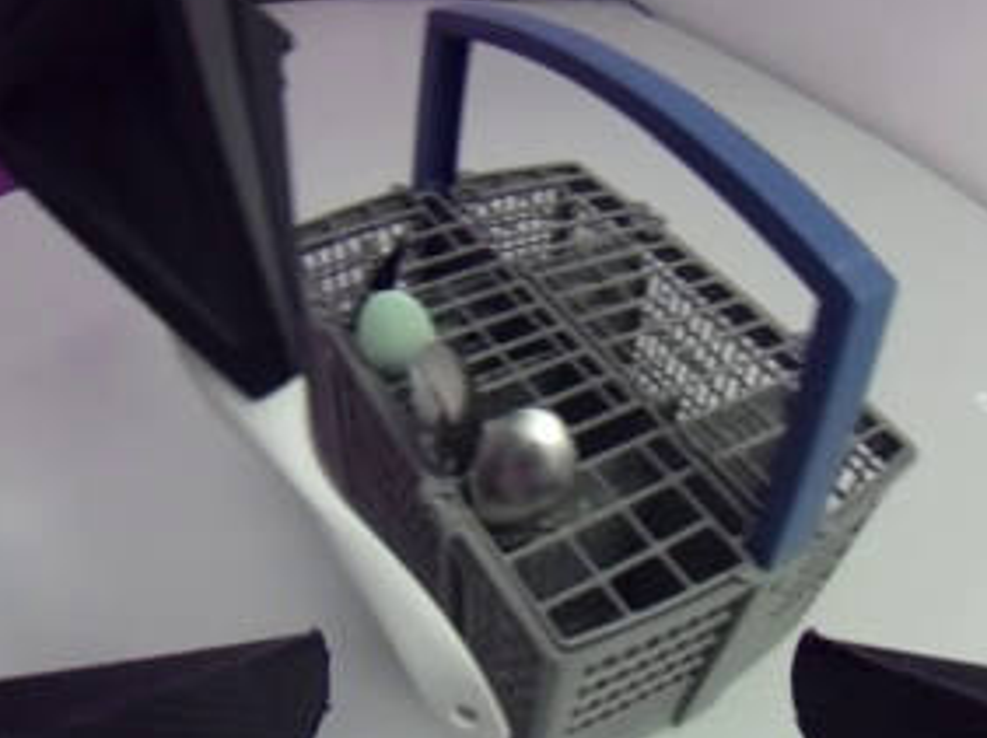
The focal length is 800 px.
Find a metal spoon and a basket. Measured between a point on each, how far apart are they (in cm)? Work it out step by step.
Metal spoon: at (526, 452), depth: about 20.7 cm
Basket: at (621, 599), depth: about 21.8 cm
Gap in the image plane: about 4.8 cm
Depth gap = 21.8 - 20.7 = 1.1 cm
Distance = sqrt(gap in the image plane^2 + depth gap^2) = sqrt(4.8^2 + 1.1^2) = 4.9 cm
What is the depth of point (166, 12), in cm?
9.7
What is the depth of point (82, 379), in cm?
40.0
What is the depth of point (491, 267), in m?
0.295
